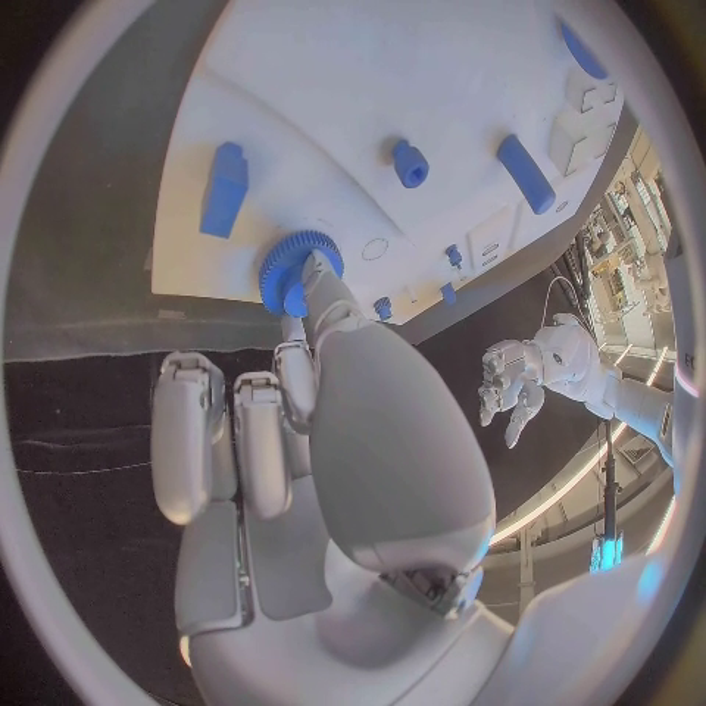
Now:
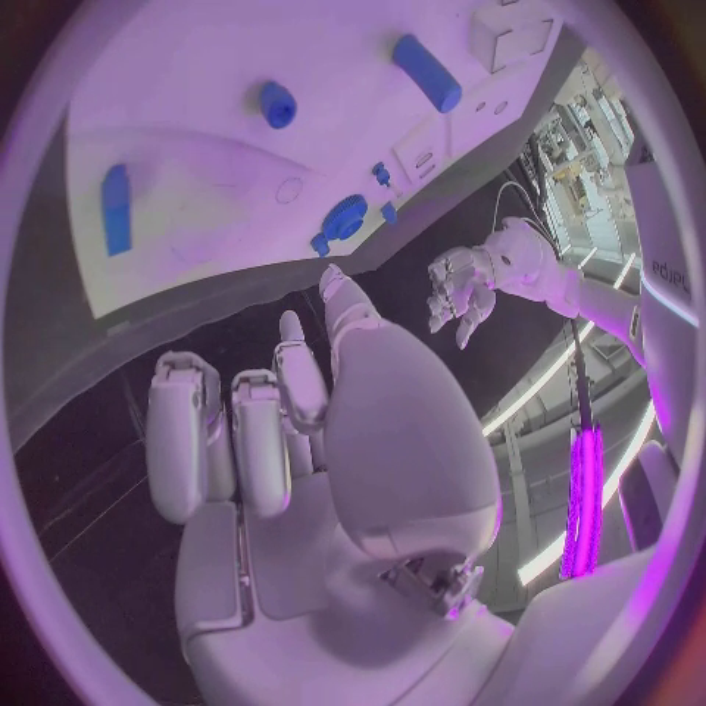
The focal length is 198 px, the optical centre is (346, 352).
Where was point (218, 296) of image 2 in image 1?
[276, 326]
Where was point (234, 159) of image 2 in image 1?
[341, 199]
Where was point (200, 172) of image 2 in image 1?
[308, 198]
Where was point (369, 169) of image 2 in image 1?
[443, 249]
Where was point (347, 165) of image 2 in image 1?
[429, 240]
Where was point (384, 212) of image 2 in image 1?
[444, 291]
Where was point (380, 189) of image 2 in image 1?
[448, 269]
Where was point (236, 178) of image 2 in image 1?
[336, 219]
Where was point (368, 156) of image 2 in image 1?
[447, 236]
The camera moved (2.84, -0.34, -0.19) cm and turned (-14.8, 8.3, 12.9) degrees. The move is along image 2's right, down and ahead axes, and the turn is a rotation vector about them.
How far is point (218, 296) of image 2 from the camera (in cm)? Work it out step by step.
Same point in image 1: (276, 326)
Lens distortion: too large to triangulate
Depth ≈ 20.4 cm
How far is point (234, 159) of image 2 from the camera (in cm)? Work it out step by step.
Same point in image 1: (341, 199)
Lens distortion: too large to triangulate
Depth ≈ 8.0 cm
